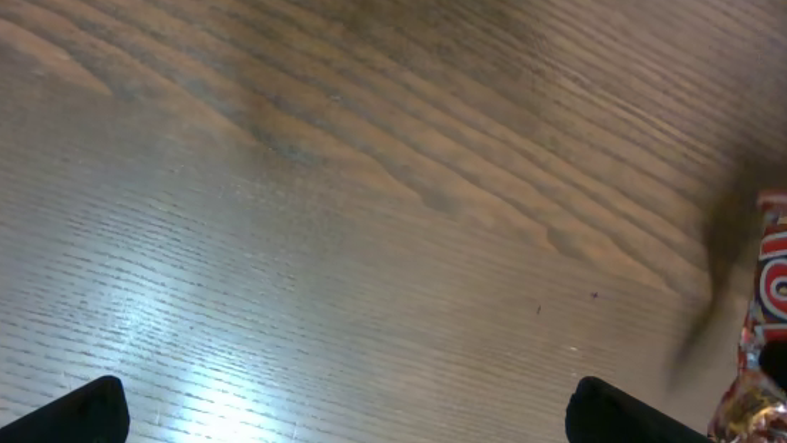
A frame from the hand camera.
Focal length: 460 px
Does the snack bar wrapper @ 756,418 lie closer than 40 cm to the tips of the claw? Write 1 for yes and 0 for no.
1
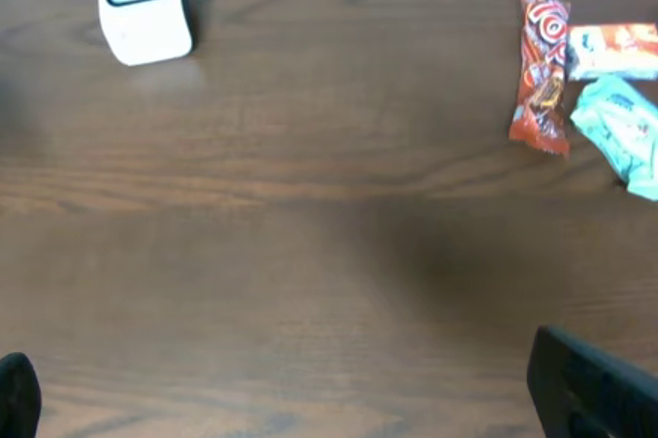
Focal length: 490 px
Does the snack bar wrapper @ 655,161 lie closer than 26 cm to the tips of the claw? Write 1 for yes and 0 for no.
0
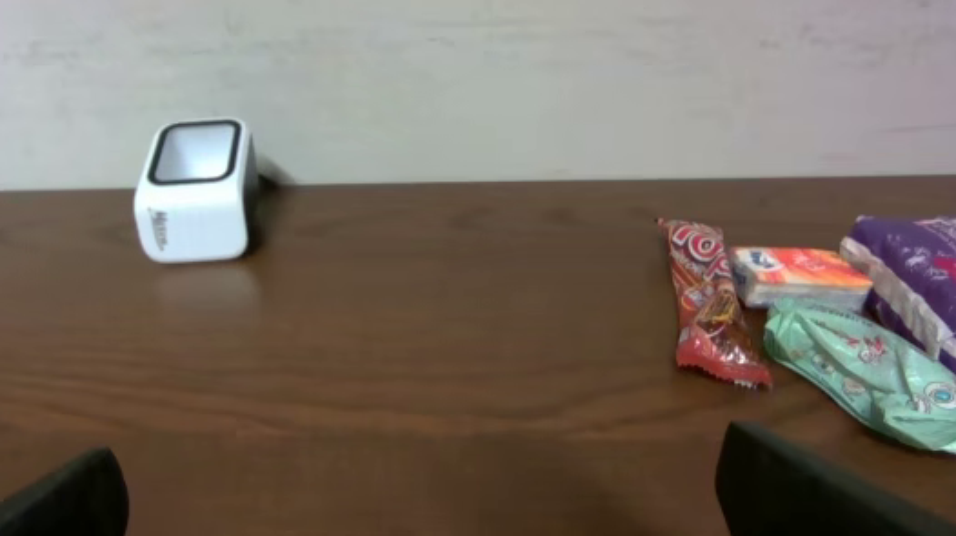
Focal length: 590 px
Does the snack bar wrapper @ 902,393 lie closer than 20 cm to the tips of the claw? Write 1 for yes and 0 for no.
0
